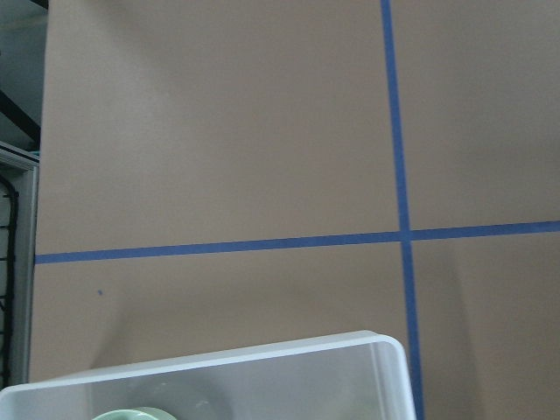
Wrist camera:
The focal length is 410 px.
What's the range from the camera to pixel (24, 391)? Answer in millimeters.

That's 319 mm.

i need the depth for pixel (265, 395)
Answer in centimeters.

38.9 cm, roughly.

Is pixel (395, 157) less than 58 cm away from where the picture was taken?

Yep

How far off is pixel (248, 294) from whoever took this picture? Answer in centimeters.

It's about 40.8 cm away.

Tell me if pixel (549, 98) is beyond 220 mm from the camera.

Yep

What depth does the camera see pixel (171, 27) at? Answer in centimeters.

Around 46.9 cm.

